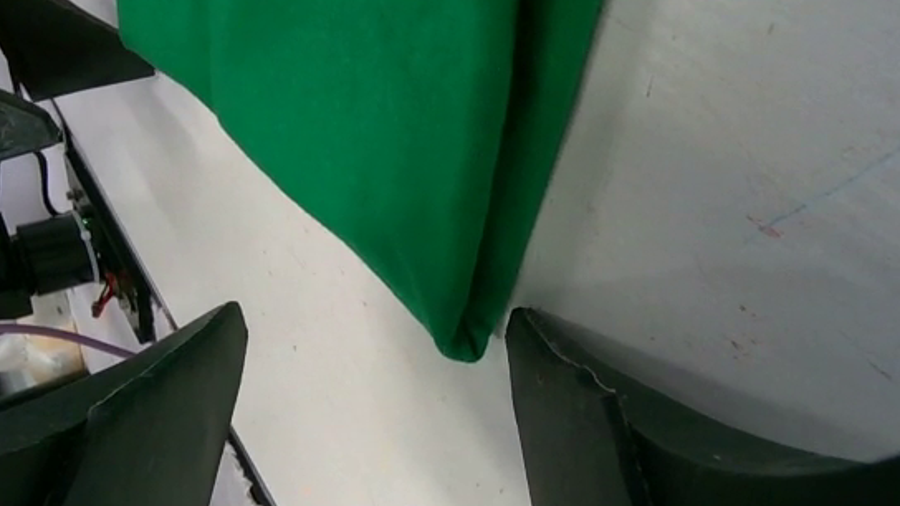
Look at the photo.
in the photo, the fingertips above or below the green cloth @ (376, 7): below
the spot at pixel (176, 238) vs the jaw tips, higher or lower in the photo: higher
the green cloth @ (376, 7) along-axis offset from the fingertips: 4.2 centimeters
